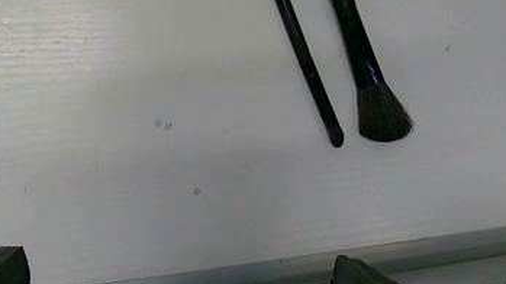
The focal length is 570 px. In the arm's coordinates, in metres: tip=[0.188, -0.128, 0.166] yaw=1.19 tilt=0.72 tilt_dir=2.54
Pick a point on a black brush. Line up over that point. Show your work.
Black brush: pixel (351, 7)
Spot straight below the gripper: (134, 178)
Gap right in the image ≈ 0.113 m
Gap up in the image ≈ 0.088 m
Image right, in the arm's axes = (cos(yaw), sin(yaw)) = (cos(1.19), sin(1.19)) = (0.372, 0.928)
Image up, in the arm's axes = (-sin(yaw), cos(yaw)) = (-0.928, 0.372)
Move = gap right × image right + gap up × image up = 0.113 × (0.372, 0.928) + 0.088 × (-0.928, 0.372) = (-0.040, 0.138) m
Target = tip + move = (0.188, -0.128) + (-0.040, 0.138) = (0.148, 0.010) m
Length of the move = √((-0.040)² + 0.138²) = 0.144 m
Lined up already (within 0.02 m)? 0.144 ≥ 0.02, so no
